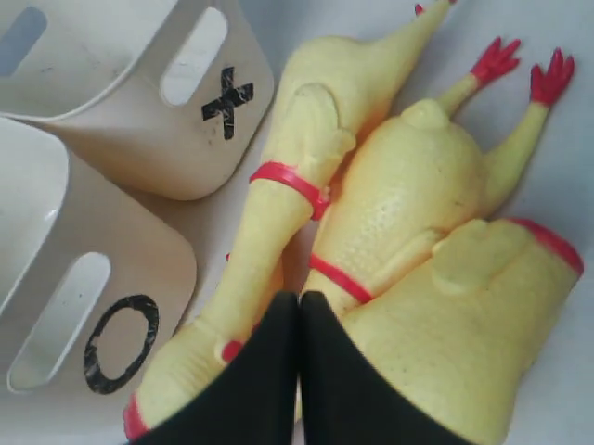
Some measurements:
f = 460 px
> How do I reposition the tool tip sideways and up or down so it's aimed at the yellow rubber chicken at (455, 334), in mm? Just the number. Use signs: + is right and up.
(67, -51)
> After a 40 millimetres push forward along its pointing axis, is the end effector still shy of the yellow rubber chicken at (455, 334)? Reply YES or NO.
YES
